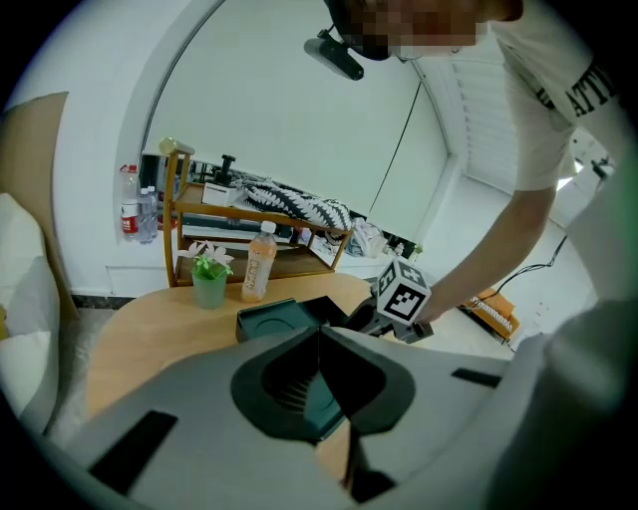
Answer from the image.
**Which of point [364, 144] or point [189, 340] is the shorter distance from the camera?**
point [189, 340]

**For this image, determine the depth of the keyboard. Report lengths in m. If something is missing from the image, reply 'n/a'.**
n/a

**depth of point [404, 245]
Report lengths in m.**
2.540 m

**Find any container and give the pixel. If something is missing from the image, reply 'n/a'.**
[273, 321]

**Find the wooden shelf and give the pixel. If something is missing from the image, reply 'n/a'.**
[239, 212]

